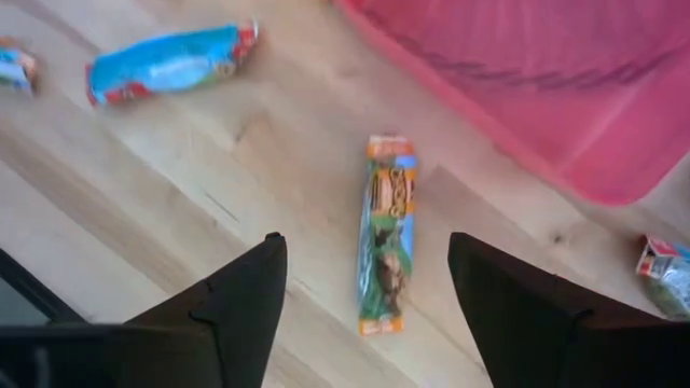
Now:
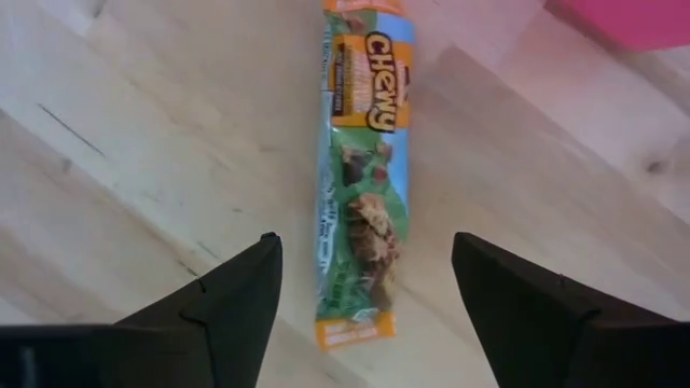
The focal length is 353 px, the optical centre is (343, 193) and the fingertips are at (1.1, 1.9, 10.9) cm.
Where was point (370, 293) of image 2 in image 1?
[388, 305]
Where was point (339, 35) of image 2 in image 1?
[375, 169]
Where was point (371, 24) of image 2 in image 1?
[392, 163]
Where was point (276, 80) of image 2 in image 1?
[337, 183]
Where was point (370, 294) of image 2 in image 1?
[388, 306]
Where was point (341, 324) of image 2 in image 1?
[372, 323]
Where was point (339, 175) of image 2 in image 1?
[373, 240]
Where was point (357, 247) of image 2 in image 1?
[382, 280]
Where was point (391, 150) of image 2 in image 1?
[402, 228]
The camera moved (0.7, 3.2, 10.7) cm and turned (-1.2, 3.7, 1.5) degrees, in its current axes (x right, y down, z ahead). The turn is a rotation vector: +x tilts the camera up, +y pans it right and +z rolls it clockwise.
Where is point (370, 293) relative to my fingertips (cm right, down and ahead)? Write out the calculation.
Same point in image 1: (388, 305)
Lens distortion: small
With the camera's turn undone = (388, 305) rotated by (1.2, -3.7, -1.5) degrees = (368, 295)
Shift in x = 368 - 370 = -2 px, too small to triangulate
Depth by eye ≈ 13.1 cm
Right of the camera = (x - centre x) · depth / focal length = (370 - 343) · 13.1 / 353 = 1.0 cm
Down from the camera = (y - centre y) · depth / focal length = (293 - 193) · 13.1 / 353 = 3.7 cm
Offset = (right, down, depth) - fingertips = (1.0, 3.7, 13.1) - (1.1, 1.9, 10.9) = (-0.1, 1.8, 2.2) cm
Would the fingertips close on that exact spot? no
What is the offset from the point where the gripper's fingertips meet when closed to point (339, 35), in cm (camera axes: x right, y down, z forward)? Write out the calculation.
Same point in image 1: (375, 169)
Lens distortion: small
With the camera's turn undone = (375, 169) rotated by (1.2, -3.7, -1.5) degrees = (351, 161)
Shift in y = 161 - 35 = 126 px
Pixels from centre = 161 - 193 = -32 px
Depth = (focal length · move down - pixels from centre · move ahead) / shift = (353 · 3.2 - (-32) · 10.7) / 126 = (1129.6 - (-342.4)) / 126 = 1472 / 126 = 11.7 cm
Right of the camera = (x - centre x) · depth / focal length = (339 - 343) · 11.7 / 353 = -0.1 cm
Down from the camera = (y - centre y) · depth / focal length = (35 - 193) · 11.7 / 353 = -5.2 cm
Offset = (right, down, depth) - fingertips = (-0.1, -5.2, 11.7) - (1.1, 1.9, 10.9) = (-1.2, -7.1, 0.8) cm
Would the fingertips close on that exact spot? no
